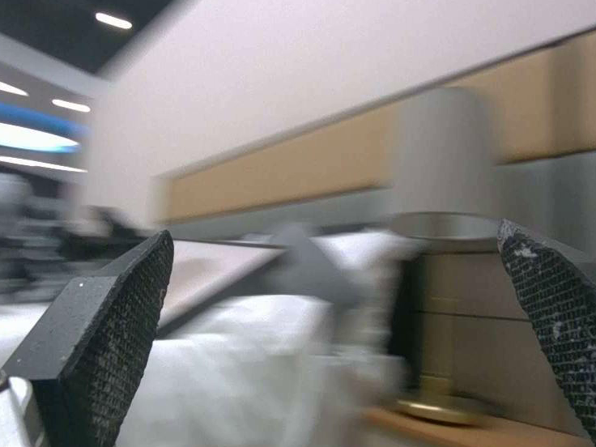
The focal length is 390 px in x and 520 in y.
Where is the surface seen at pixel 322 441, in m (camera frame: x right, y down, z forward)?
(0.055, 0.370, 0.880)

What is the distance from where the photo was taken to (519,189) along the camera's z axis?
909mm

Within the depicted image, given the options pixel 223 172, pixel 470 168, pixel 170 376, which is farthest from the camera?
pixel 223 172

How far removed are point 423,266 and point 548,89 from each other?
0.44 metres

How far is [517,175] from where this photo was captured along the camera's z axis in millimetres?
910

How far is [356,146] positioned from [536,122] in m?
0.51

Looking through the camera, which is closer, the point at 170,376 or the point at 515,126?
the point at 170,376

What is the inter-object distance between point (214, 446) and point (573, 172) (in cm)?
83.3

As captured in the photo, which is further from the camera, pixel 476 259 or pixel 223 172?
pixel 223 172

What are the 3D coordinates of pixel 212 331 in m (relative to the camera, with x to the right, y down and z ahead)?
(-0.150, 0.142, 0.685)

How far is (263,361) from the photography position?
71.4 cm

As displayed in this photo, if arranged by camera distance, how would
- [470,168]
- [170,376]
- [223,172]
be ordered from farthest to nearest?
1. [223,172]
2. [470,168]
3. [170,376]

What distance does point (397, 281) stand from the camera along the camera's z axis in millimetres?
1139

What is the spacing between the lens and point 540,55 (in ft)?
2.91

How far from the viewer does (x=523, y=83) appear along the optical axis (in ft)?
2.98

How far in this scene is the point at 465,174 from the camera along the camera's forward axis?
840 mm

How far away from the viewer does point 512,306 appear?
932mm

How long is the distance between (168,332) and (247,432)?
7.17 inches

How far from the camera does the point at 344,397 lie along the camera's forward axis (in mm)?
938

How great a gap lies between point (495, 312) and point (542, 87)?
1.338 ft

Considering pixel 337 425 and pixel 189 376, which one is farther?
pixel 337 425

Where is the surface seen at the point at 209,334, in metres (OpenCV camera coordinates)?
(-0.155, 0.146, 0.685)

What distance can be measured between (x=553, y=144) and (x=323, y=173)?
683 millimetres
